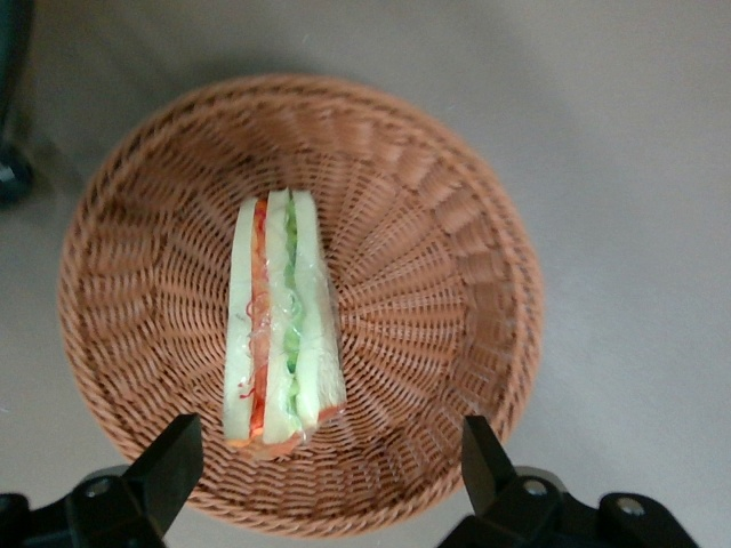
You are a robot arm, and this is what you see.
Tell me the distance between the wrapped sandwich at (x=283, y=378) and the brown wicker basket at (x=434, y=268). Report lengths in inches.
They're about 5.2 inches apart.
